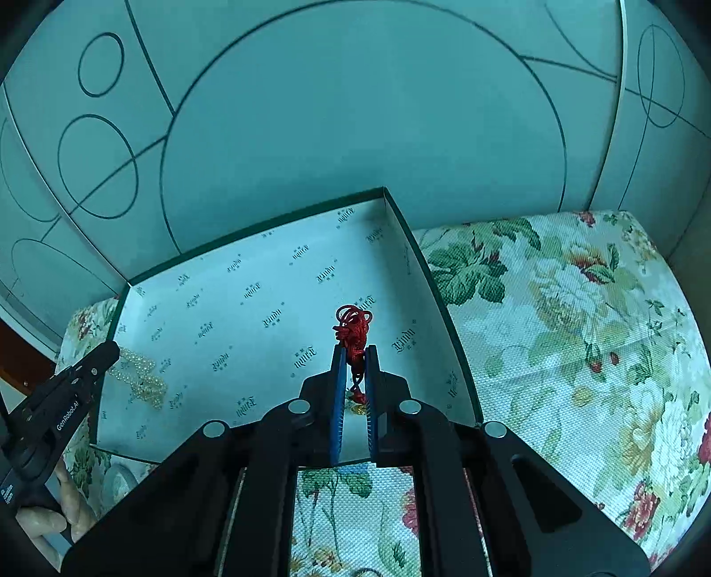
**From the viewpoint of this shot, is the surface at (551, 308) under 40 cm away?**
yes

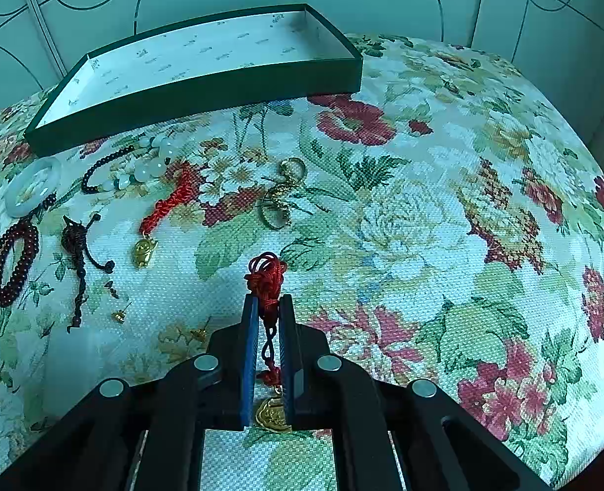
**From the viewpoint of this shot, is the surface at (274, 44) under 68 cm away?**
yes

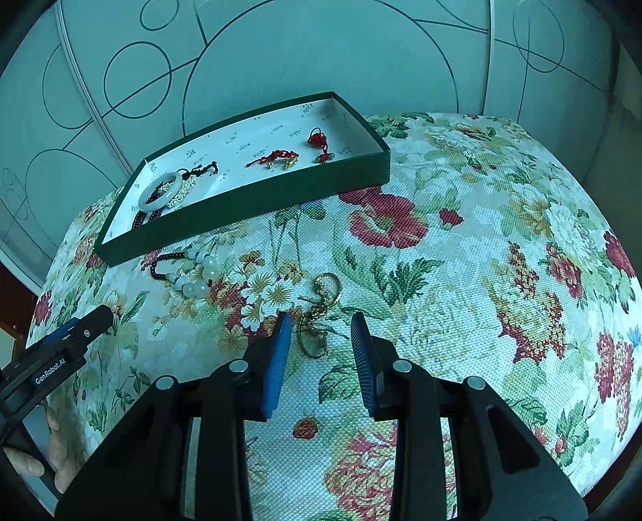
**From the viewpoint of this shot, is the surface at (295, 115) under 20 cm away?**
no

